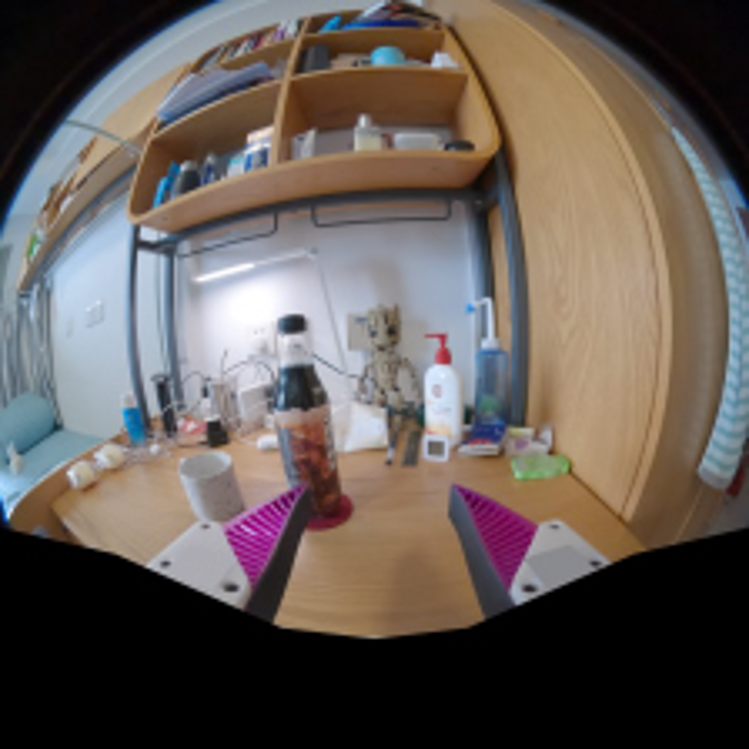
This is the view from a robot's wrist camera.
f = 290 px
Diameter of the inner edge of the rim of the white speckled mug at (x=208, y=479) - 7.8 cm
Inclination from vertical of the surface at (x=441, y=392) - 4 deg
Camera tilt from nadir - 78 deg
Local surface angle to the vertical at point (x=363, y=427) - 23 deg
